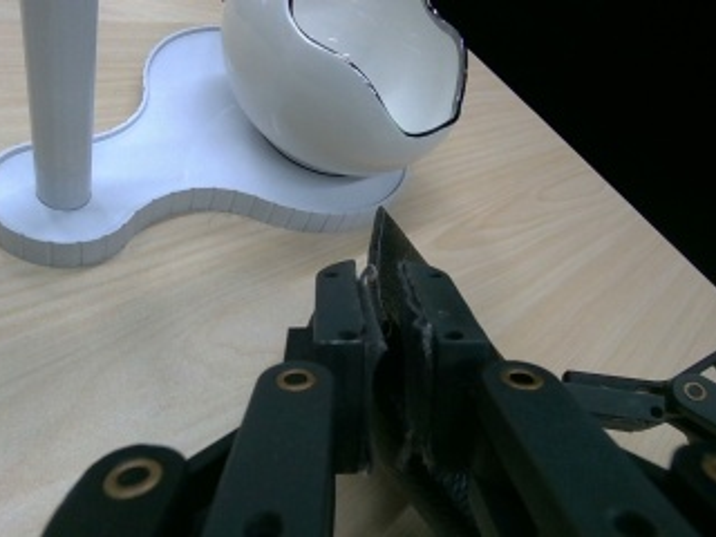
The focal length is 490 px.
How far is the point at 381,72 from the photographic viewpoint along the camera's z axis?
0.304m

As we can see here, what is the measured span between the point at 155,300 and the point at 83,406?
0.050 m

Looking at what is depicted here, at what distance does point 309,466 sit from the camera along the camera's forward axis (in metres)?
0.055

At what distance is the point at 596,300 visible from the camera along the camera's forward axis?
35.1cm

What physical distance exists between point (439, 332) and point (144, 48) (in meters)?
0.299

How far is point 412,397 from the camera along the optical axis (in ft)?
0.282

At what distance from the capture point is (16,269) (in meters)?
0.181

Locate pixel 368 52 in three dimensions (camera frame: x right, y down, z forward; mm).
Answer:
(6, -134, 301)

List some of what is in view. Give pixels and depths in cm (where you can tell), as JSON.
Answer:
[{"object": "cracked-open white bowl", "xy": [347, 77], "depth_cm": 20.2}, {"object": "wallet", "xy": [392, 253]}, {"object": "upright post", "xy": [61, 101], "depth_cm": 15.5}]

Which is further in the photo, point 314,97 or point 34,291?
point 314,97

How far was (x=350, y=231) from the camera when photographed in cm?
27.7

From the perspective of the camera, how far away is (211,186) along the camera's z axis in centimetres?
23.0

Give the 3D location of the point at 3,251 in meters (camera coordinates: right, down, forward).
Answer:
(-0.138, -0.007, 0.183)

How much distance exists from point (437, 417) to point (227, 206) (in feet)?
0.622

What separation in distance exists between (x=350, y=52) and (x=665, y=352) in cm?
30.0

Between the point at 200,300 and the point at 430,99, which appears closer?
the point at 200,300

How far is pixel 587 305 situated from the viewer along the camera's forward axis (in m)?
0.342

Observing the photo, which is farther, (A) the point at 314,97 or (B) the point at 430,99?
(B) the point at 430,99
